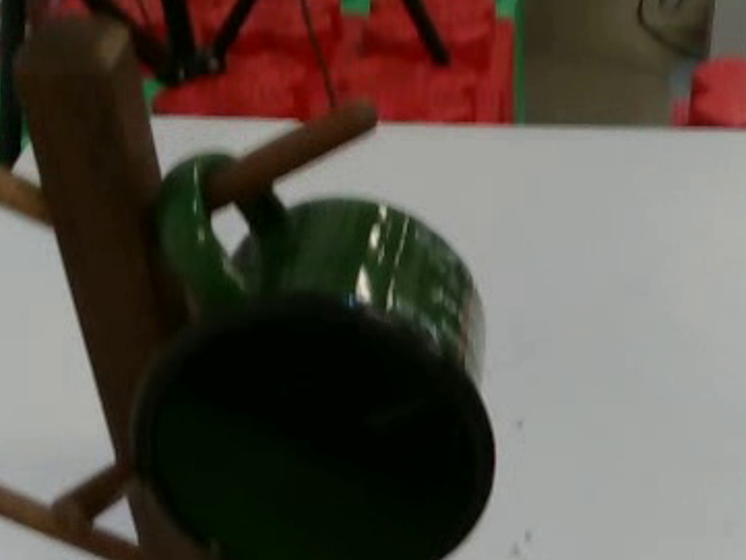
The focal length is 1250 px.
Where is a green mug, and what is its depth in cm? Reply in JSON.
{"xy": [317, 437], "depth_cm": 35.0}
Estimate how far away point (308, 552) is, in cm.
33.9
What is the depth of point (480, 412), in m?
0.307
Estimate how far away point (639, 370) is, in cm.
71.0
